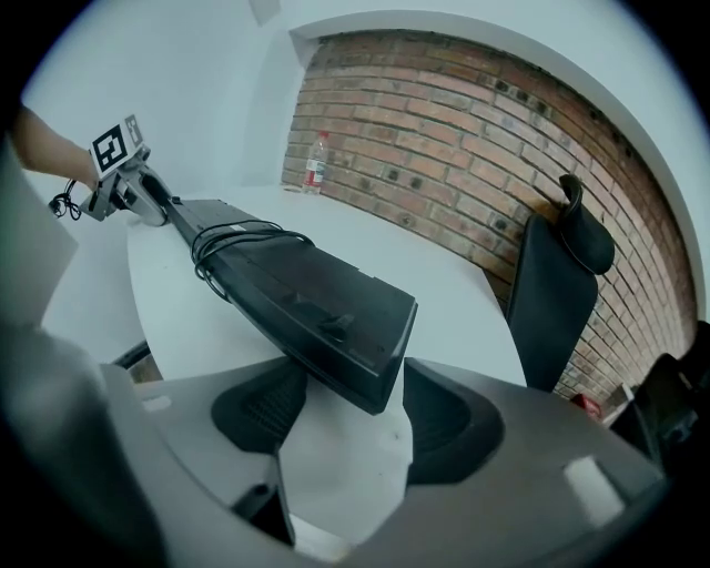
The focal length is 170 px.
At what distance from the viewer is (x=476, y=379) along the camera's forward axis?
0.179 feet

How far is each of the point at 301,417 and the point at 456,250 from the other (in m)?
0.567

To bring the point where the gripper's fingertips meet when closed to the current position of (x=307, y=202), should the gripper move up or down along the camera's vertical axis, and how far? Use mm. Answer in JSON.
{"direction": "up", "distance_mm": 285}

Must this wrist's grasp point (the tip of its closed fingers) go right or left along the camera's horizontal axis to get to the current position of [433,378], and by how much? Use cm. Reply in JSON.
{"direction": "right", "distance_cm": 4.1}

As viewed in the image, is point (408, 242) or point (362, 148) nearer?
point (408, 242)

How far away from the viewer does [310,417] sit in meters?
0.086

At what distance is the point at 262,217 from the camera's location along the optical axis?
11.77 inches

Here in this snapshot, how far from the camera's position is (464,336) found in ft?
0.612

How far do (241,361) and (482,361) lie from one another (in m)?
0.241

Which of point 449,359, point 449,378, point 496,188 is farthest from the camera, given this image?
point 496,188

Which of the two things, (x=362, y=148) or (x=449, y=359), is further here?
(x=362, y=148)

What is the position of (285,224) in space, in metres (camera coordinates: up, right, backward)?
(0.104, -0.131, -0.302)

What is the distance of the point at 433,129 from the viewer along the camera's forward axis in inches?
14.60

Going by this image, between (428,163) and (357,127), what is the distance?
0.899 ft

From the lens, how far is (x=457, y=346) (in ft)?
0.558

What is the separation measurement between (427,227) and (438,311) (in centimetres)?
37.5

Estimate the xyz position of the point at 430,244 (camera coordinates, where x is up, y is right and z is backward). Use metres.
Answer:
(0.105, 0.234, -0.483)

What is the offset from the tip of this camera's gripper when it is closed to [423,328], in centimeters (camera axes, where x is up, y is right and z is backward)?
(-0.4, 8.5, -7.3)

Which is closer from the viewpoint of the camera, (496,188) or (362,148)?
(496,188)

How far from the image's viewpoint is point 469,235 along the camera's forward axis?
0.450 metres

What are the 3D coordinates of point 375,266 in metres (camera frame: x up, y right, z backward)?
(0.019, 0.034, -0.263)

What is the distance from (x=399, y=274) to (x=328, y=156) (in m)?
0.555

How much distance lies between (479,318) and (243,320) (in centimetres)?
31.3

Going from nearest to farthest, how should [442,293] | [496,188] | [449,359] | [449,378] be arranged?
[449,378], [449,359], [442,293], [496,188]

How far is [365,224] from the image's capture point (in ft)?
1.450

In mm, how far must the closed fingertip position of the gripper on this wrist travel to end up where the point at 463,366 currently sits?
137

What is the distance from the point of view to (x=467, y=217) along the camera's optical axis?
43.4cm
